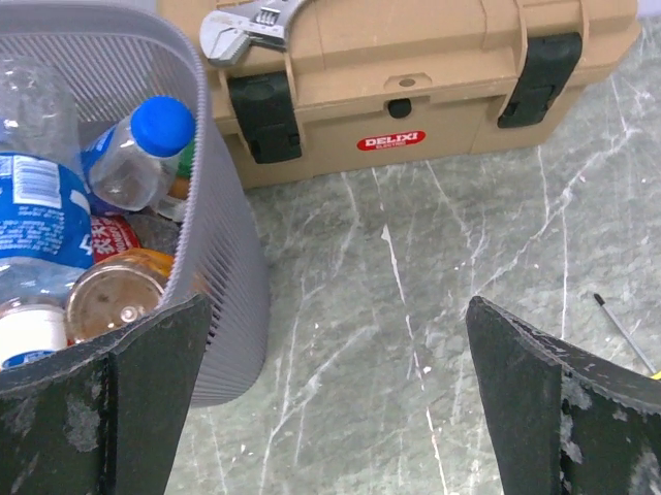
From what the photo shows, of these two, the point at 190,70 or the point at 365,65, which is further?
the point at 365,65

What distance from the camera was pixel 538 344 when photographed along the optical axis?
9.6 centimetres

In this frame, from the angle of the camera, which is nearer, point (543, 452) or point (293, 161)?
point (543, 452)

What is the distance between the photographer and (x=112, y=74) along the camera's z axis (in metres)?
0.328

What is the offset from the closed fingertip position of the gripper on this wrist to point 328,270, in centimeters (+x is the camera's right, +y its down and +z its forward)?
(-0.3, 0.9, 37.1)

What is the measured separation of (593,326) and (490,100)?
27.1 centimetres

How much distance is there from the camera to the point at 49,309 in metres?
0.239

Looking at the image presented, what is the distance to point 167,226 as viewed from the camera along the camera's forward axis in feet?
1.192

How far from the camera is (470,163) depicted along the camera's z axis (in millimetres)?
564

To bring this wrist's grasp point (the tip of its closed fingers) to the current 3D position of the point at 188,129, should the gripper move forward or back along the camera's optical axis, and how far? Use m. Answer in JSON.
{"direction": "forward", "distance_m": 0.099}

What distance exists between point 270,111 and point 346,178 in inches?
7.50

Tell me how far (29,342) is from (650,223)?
0.614 metres

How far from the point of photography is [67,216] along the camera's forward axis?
0.848 ft

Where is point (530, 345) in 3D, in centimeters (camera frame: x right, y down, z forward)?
(4.4, 2.2, 9.5)

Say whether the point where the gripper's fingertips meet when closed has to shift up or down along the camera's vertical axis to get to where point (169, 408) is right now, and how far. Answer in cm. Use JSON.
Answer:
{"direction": "down", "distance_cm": 2.4}

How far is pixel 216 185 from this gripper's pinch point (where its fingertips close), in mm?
148

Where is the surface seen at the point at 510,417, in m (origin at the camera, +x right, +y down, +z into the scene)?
(0.044, 0.041, 0.106)

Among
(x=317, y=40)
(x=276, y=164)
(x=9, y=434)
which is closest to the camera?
(x=9, y=434)

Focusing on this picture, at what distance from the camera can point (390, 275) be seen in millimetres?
513

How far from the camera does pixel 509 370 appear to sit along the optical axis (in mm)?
106

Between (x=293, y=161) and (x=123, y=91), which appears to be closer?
(x=123, y=91)

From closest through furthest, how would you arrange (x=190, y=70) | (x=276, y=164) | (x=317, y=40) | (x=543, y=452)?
(x=543, y=452)
(x=190, y=70)
(x=317, y=40)
(x=276, y=164)

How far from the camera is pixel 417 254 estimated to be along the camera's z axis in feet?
1.707

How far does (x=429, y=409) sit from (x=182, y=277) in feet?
1.097

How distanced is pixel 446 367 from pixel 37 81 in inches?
16.95

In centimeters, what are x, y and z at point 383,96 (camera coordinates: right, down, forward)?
(4.8, -13.4, 39.4)

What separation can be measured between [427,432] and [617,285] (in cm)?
27.5
